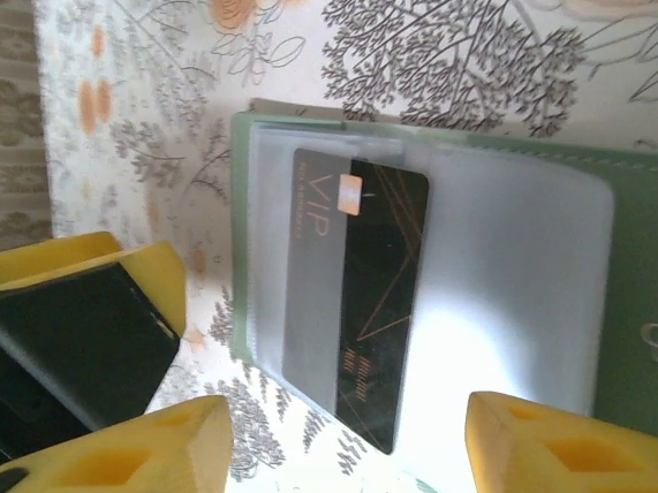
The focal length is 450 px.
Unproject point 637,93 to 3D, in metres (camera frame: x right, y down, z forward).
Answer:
(0.060, -0.030, 0.084)

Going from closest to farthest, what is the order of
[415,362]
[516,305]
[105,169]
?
[516,305] < [415,362] < [105,169]

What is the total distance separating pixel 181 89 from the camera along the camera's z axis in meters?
0.22

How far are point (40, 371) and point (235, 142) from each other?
4.34 inches

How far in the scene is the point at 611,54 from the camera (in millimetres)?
86

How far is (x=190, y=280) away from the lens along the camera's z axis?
0.24 metres

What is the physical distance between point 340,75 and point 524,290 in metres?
0.09

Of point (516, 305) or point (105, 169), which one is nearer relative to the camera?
point (516, 305)

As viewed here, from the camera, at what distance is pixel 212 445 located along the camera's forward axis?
82 millimetres

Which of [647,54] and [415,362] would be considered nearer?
[647,54]

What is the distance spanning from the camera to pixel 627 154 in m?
0.09

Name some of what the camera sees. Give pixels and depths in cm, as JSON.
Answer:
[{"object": "black card", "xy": [369, 301], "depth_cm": 13.1}]

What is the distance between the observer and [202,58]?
205 mm

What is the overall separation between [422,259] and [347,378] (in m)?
0.05

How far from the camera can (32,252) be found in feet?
0.74

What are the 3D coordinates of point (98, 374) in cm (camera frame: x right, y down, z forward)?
(-6.9, 3.8, 13.6)

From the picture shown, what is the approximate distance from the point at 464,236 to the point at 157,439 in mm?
75

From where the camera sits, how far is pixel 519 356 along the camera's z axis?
0.323ft
